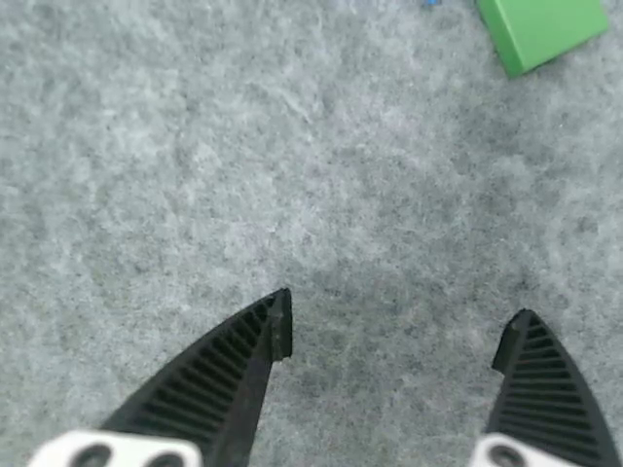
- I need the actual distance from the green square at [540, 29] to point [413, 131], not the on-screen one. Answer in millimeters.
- 49 millimeters.
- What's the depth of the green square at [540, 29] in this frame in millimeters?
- 137 millimeters.
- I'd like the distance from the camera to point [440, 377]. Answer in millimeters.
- 146 millimeters.
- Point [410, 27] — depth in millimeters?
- 140 millimeters.
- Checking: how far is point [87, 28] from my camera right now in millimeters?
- 125 millimeters.
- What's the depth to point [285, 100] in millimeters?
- 135 millimeters.
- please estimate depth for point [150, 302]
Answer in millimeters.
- 132 millimeters.
